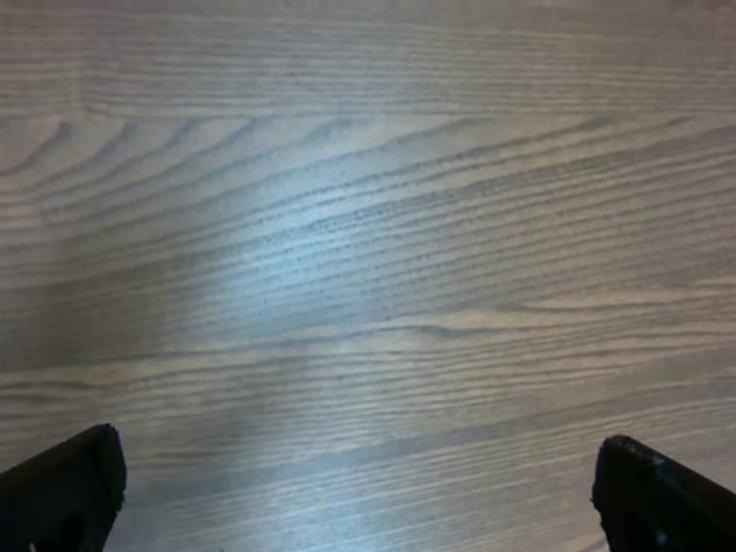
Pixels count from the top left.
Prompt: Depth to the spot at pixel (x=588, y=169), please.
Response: I'd estimate 337 mm.

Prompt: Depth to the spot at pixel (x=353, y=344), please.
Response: I'd estimate 289 mm.

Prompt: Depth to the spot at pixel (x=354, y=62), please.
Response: I'd estimate 290 mm.

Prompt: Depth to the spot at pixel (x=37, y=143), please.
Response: I'd estimate 242 mm.

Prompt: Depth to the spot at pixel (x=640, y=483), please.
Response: I'd estimate 82 mm.

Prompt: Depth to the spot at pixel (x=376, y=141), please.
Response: I'd estimate 293 mm.

